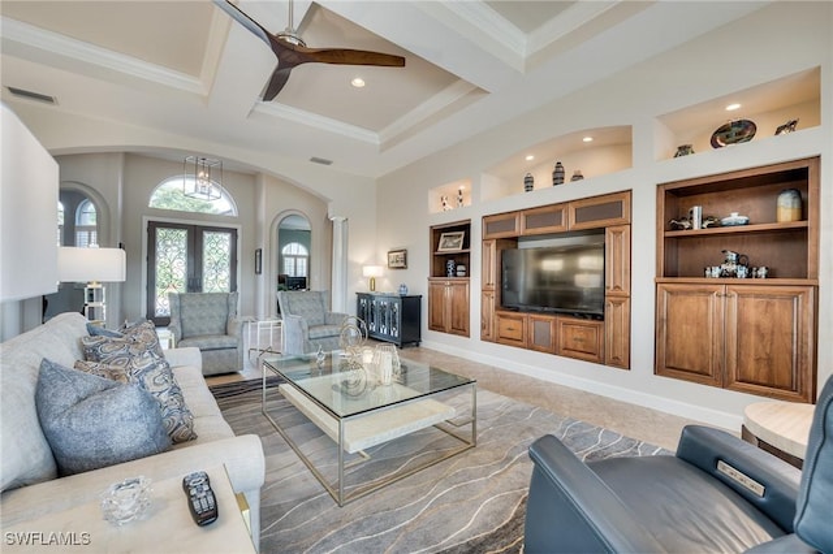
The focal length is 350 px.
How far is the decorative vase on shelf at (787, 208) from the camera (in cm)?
261.1
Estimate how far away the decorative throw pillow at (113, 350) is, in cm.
172.9
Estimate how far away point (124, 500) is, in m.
0.849
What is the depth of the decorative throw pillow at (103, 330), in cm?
206.6
